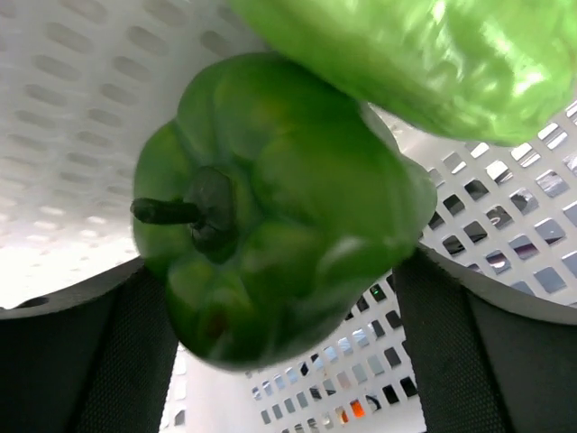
**Question:** Distance of point column 442, row 406 from the lens? Answer in millimetres.
**Answer:** 99

**Question:** please estimate depth for point column 199, row 17
Answer in millimetres.
**Answer:** 98

**Question:** What depth does the camera see point column 79, row 218 at? Answer in millimetres.
**Answer:** 149

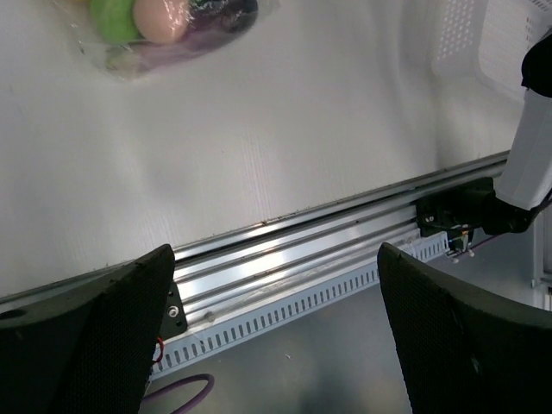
**Question:** Distance of point column 356, row 141 from the lens? Answer in millimetres.
**Answer:** 505

**Question:** please estimate depth for point column 162, row 71
Answer in millimetres.
**Answer:** 377

**Question:** What depth does the camera see point column 31, row 380 at? Answer in millimetres.
**Answer:** 65

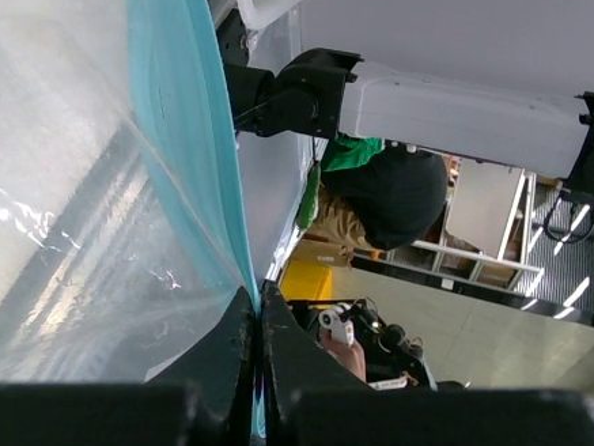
**Question:** Distance of point column 446, row 341 from the lens? Answer in millimetres.
**Answer:** 4315

**Question:** please estimate depth for point column 587, row 259
Answer in millimetres.
**Answer:** 4201

**Question:** What depth does the camera see point column 264, row 143 at? Answer in millimetres.
**Answer:** 761

